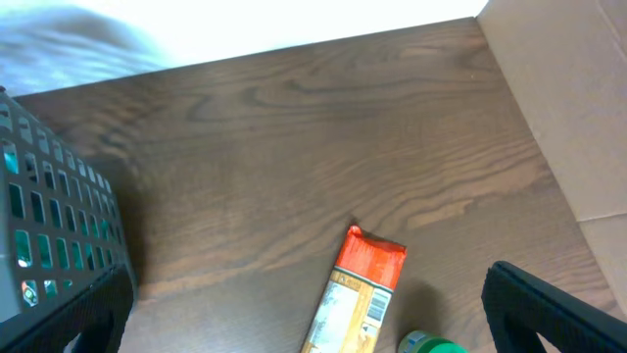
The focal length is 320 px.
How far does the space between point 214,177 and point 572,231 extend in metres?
0.565

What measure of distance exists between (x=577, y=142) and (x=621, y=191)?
8.5cm

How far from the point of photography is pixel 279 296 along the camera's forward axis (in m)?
0.437

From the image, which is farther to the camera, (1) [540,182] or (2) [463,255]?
(1) [540,182]

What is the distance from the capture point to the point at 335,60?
0.552m

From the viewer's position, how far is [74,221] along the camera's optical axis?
0.954 feet

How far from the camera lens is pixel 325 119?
0.519m

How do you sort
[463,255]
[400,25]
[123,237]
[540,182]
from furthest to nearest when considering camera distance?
1. [400,25]
2. [540,182]
3. [463,255]
4. [123,237]

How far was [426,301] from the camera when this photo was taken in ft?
1.476

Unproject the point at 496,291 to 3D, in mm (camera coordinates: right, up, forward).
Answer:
(52, -33, 89)

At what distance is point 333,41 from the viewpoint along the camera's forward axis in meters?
0.563

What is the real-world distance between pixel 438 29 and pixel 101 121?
60.1cm

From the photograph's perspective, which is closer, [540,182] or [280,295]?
[280,295]

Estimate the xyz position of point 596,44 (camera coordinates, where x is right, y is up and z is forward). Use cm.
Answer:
(37.4, 17.1, 41.4)

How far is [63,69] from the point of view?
1.532 ft

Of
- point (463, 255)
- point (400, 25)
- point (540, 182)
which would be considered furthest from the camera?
point (400, 25)

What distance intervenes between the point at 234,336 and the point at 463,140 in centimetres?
46.0

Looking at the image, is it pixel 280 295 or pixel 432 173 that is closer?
pixel 280 295

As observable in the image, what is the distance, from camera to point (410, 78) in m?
0.553

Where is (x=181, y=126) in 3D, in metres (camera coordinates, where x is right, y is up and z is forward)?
(-0.202, 0.075, 0.497)

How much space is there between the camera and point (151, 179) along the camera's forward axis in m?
0.469

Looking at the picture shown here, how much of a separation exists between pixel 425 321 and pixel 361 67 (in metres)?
0.413

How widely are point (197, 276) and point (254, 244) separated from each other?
0.286 feet
